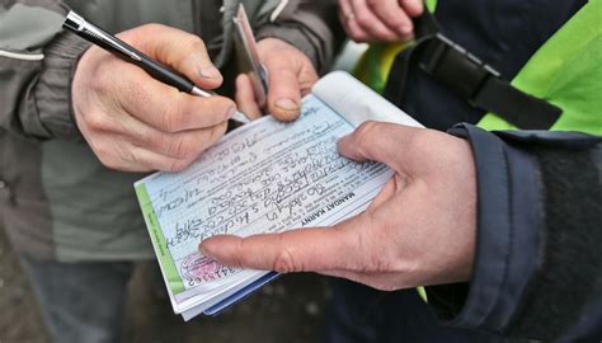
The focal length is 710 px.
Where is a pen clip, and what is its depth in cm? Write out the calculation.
Position in the image: (95, 34)
Edge pixels: (66, 18), (141, 59)
Size in the image = sqrt((141 - 66)^2 + (59 - 18)^2) = 85 px
True size: about 5.0 cm
Depth = focal length * true size / size in the image = 710 * 5.0 / 85 = 41.8 cm
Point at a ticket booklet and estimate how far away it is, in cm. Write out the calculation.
Position in the image: (262, 191)
Edge pixels: (160, 267), (384, 99)
Size in the image = sqrt((384 - 160)^2 + (267 - 99)^2) = 280 px
True size: about 19.1 cm
Depth = focal length * true size / size in the image = 710 * 19.1 / 280 = 48.4 cm
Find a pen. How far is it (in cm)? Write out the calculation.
Position in the image: (136, 57)
Edge pixels: (66, 18), (249, 121)
Size in the image = sqrt((249 - 66)^2 + (121 - 18)^2) = 210 px
True size: about 12.8 cm
Depth = focal length * true size / size in the image = 710 * 12.8 / 210 = 43.3 cm
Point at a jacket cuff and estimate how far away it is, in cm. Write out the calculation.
Position in the image: (497, 236)
Edge pixels: (481, 328), (509, 145)
Size in the image = sqrt((509 - 481)^2 + (328 - 145)^2) = 185 px
True size: about 10.6 cm
Depth = focal length * true size / size in the image = 710 * 10.6 / 185 = 40.7 cm
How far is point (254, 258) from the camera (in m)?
0.42
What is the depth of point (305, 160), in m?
0.50
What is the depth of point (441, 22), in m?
0.56
